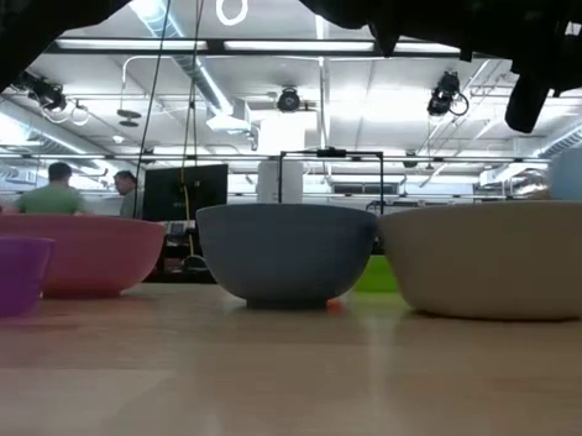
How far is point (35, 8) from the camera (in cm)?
35.3
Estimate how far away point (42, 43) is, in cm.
38.3
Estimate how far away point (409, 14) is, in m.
0.314
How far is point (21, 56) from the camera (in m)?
0.377
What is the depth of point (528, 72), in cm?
33.6
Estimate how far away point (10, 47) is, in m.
0.365
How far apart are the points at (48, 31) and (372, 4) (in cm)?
30.3
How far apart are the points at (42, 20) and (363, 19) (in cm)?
29.1
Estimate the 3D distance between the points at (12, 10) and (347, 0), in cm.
29.3
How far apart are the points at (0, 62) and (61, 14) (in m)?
0.070
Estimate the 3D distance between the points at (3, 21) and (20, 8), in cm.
1.9
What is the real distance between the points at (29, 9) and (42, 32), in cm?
2.6
